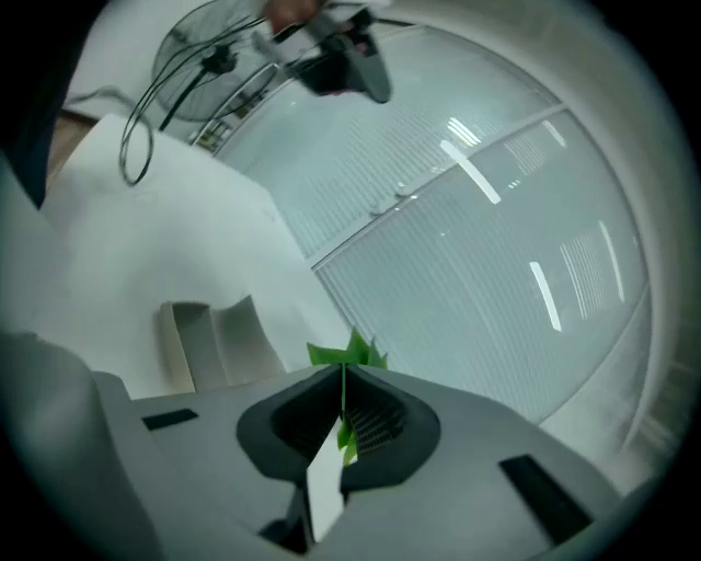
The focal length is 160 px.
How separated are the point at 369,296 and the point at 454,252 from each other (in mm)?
292

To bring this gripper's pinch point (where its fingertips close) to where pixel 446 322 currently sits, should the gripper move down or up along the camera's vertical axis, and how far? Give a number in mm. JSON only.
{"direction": "down", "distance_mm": 79}

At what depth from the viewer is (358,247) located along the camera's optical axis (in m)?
0.52

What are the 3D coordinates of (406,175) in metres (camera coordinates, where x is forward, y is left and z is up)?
(0.475, -0.185, 0.339)

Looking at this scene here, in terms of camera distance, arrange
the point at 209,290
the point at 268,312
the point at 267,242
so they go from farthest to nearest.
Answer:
the point at 267,242 → the point at 268,312 → the point at 209,290

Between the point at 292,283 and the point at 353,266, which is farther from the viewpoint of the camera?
the point at 353,266

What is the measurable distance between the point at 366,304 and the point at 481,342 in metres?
0.39

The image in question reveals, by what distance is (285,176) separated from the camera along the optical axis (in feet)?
1.97

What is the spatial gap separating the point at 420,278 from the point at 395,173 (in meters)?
0.35

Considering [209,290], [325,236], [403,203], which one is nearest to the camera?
[209,290]

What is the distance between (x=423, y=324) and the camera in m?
0.47

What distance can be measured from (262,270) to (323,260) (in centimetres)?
23.1

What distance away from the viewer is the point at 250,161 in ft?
2.22

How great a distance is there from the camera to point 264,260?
0.37 meters

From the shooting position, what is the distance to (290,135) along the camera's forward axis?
23.84 inches

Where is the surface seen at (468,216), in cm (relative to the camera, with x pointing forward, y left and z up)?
(42.7, -36.1, 19.3)

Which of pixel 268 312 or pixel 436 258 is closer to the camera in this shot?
pixel 268 312

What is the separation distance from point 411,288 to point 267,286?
0.39m

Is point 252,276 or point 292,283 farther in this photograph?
point 292,283

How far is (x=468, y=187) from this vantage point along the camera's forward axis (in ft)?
1.38

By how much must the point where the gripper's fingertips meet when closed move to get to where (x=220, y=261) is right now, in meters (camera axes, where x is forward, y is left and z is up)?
(0.146, 0.226, 0.085)

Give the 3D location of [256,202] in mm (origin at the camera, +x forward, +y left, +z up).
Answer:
(461, 299, 247)

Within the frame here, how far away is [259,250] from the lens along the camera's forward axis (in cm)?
36.5

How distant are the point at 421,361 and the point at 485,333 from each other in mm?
224

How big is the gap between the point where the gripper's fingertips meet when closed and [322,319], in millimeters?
346

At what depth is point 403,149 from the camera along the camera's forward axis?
47.2cm

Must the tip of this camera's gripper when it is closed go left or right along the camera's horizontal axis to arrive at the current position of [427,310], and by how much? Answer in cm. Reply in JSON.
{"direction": "right", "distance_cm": 24.1}
